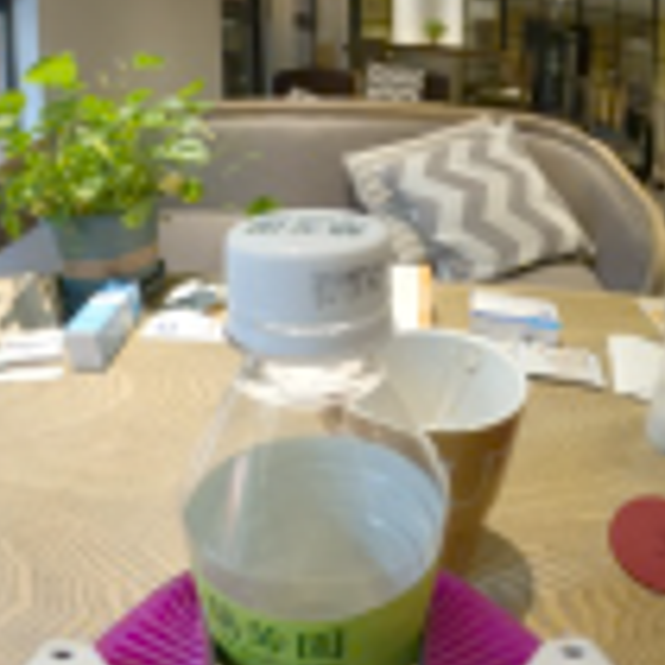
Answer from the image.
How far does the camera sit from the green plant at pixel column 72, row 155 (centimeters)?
51.1
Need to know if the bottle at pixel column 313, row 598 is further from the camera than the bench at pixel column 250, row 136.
no
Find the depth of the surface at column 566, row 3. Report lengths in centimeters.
497.9
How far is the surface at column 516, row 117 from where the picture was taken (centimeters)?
144.8
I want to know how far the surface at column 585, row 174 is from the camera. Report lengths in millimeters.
1321
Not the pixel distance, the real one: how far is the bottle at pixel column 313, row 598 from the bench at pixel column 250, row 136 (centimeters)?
155.4
